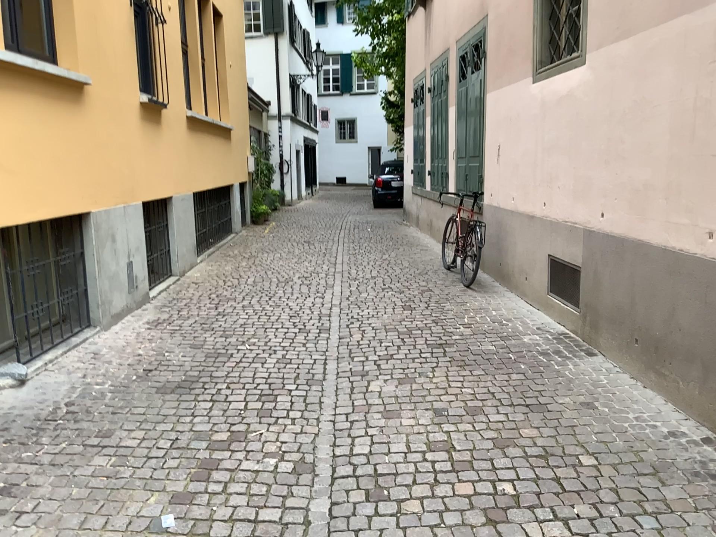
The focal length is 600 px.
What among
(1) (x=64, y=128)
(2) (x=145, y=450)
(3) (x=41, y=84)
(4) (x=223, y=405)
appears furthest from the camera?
(1) (x=64, y=128)

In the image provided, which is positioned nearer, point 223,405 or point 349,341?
point 223,405

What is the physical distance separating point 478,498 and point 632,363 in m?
1.81

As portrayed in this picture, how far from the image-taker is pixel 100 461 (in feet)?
9.71

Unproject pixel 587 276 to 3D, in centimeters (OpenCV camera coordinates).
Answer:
(178, 6, 450)

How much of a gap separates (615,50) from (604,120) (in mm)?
461

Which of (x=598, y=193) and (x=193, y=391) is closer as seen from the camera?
(x=193, y=391)

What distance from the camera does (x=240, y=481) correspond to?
2814mm

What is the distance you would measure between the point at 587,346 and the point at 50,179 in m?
4.17

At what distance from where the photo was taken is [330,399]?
12.3 feet

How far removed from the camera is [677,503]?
8.26ft

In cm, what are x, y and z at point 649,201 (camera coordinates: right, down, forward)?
(182, -41, 364)

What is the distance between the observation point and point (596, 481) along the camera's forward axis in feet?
8.89

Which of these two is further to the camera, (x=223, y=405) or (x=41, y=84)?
(x=41, y=84)

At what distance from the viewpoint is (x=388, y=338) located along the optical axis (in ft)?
16.3

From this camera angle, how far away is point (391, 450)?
3.09 m

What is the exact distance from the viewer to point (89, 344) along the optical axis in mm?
4969

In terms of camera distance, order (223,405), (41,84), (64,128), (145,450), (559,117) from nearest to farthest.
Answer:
(145,450) < (223,405) < (41,84) < (64,128) < (559,117)

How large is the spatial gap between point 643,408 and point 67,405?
3410 millimetres

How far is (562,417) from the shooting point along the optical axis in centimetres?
337

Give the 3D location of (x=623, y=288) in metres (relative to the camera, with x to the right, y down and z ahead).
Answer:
(1.81, 0.13, 3.96)

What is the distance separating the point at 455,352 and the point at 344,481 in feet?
6.36

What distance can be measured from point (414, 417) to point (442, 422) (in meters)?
0.18
